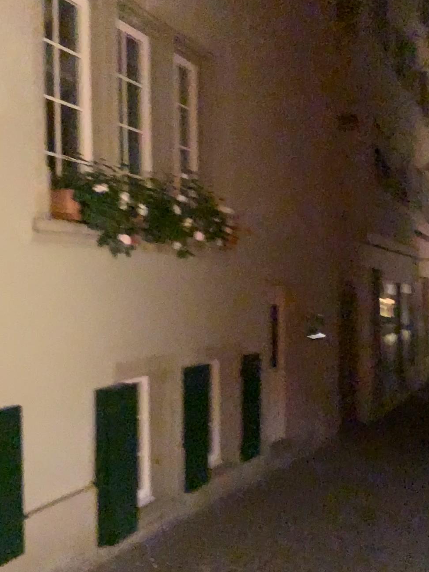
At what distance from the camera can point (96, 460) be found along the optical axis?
4.49m

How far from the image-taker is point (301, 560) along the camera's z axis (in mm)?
4627

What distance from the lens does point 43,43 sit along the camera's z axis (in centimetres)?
416

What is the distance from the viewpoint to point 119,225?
4.44 meters

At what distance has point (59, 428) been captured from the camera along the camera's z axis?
4256 mm

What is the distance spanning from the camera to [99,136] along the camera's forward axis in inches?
193

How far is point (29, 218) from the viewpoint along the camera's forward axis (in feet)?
13.2

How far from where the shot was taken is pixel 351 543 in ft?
16.1

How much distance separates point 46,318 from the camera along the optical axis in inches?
163
